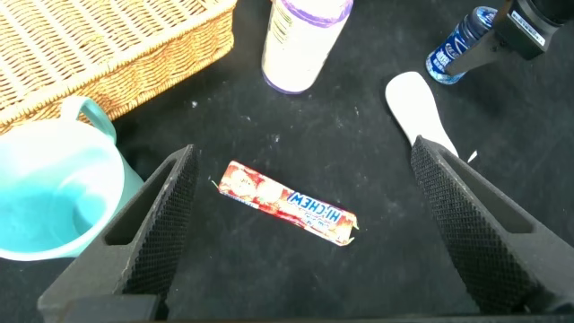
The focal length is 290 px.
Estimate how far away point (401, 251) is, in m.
0.279
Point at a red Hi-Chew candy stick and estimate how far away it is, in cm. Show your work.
Position in the image: (247, 187)
Edges: (223, 175), (350, 231)
Size in pixels = √((350 - 223)² + (231 - 175)²) = 139 px
Real size ≈ 12.4 cm
Distance from the camera = focal length × real size / size in pixels = 290 × 12.4 / 139 = 25.9 cm
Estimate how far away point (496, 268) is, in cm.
7.5
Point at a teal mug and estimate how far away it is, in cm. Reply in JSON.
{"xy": [70, 182], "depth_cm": 23.1}
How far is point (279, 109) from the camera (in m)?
0.308
